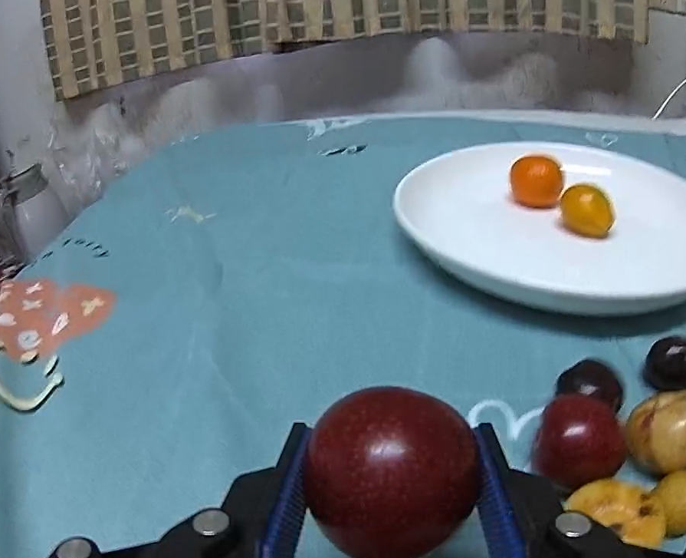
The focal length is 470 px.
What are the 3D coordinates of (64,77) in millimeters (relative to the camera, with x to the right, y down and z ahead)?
(-754, -546, 1017)

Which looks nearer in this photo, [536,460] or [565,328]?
[536,460]

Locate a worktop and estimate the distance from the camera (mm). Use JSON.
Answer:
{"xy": [236, 286], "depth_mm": 315}

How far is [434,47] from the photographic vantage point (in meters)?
0.998

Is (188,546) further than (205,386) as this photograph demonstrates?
No

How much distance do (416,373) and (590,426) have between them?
9.8 cm

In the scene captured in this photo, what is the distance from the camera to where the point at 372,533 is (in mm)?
88

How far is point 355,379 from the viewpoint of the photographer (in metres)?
0.234

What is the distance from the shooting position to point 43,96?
1.120m

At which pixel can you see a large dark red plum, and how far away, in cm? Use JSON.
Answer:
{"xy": [390, 471], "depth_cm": 9.0}

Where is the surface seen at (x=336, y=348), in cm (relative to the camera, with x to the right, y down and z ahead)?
(-0.4, 3.7, 25.5)

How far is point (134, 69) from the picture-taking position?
100.9cm

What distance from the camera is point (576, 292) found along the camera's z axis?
216 millimetres

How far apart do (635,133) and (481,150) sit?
0.939 feet

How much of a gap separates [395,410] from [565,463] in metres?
0.094

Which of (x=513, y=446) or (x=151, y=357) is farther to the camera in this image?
(x=151, y=357)

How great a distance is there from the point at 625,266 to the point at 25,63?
5.032ft

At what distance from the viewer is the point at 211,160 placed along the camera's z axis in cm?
55.4

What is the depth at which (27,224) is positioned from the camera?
808 millimetres
